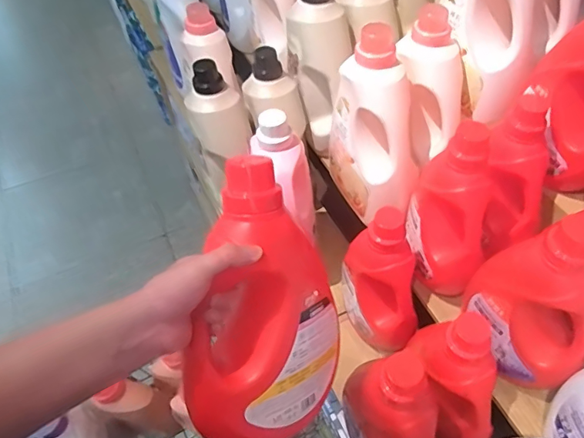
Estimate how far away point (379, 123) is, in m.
0.811
